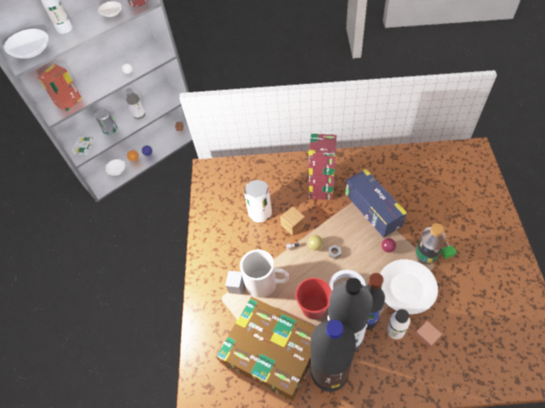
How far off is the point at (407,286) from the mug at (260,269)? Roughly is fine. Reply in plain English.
0.4 m
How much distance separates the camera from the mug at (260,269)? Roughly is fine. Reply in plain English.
Close to 1.3 m.
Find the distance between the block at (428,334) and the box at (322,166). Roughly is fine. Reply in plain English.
I get 0.5 m.
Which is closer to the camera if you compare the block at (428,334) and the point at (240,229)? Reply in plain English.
The block at (428,334) is nearer the lens.
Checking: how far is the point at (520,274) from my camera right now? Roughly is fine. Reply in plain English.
Estimated at 1.2 m.
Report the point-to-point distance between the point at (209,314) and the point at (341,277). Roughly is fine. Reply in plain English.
Close to 0.4 m.
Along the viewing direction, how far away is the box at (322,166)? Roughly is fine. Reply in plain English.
That's 1.2 m.
